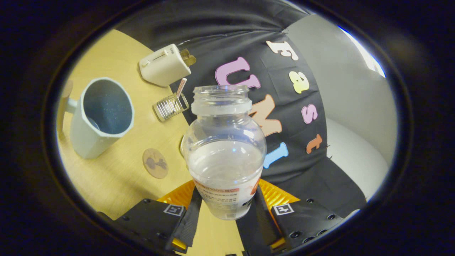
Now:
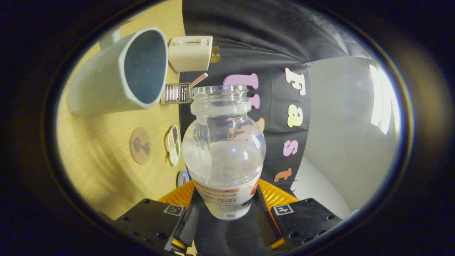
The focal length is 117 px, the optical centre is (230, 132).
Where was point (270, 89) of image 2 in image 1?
[263, 65]
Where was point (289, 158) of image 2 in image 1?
[313, 124]
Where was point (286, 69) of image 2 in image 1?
[267, 42]
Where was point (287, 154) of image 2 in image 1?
[309, 120]
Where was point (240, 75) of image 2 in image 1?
[227, 63]
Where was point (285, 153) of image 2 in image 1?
[306, 121]
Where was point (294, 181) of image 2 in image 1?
[327, 147]
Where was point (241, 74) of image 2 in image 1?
[228, 62]
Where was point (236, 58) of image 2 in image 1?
[214, 50]
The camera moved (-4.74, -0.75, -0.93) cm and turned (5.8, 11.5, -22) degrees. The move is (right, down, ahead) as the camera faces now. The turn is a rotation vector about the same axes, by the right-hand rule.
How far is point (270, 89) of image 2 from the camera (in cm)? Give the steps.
In image 1: (263, 65)
Lens distortion: too large to triangulate
Depth by eye ≈ 94.0 cm
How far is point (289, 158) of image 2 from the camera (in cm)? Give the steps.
In image 1: (313, 124)
Lens distortion: too large to triangulate
Depth by eye ≈ 115.1 cm
